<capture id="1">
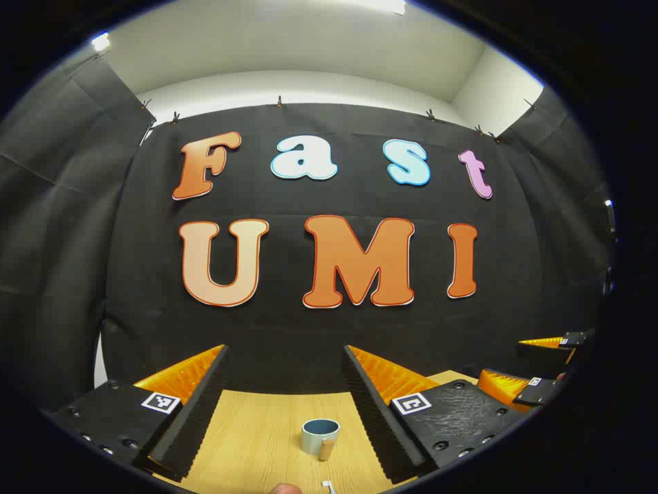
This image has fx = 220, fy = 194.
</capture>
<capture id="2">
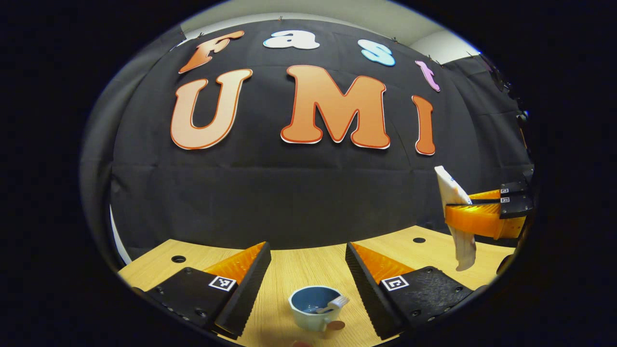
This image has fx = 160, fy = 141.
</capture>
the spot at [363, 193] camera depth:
0.51m
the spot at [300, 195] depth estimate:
0.47m
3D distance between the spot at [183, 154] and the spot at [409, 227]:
0.99m
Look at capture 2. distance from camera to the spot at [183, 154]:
0.38m
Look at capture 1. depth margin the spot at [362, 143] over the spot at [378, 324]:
0.13m
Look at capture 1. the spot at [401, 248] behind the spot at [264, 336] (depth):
0.14m
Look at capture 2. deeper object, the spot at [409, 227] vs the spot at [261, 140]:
the spot at [409, 227]
